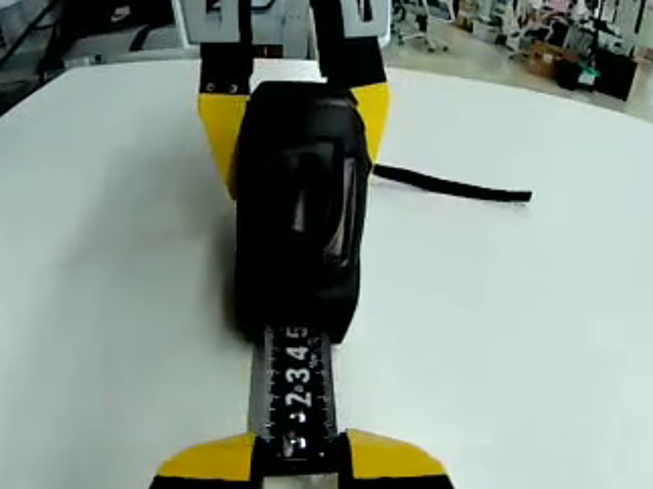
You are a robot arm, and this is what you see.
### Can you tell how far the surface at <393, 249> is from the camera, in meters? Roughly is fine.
0.22 m

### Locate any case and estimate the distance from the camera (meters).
<300, 211>, 0.14 m

